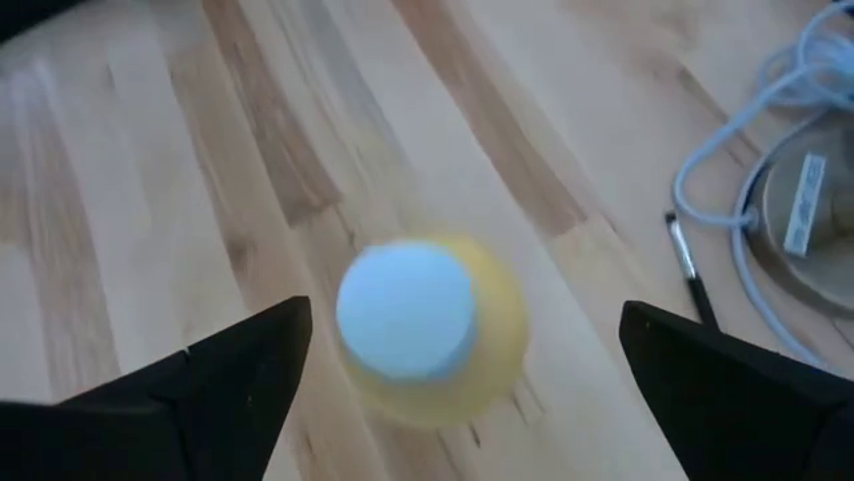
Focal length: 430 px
Seen from the wrist camera, the yellow squeeze bottle at <431, 305> is offset from the fingertips by 1.0 cm to the left.
To aim directly at the yellow squeeze bottle at <431, 305>, the end effector must shift, in its own camera frame, up.
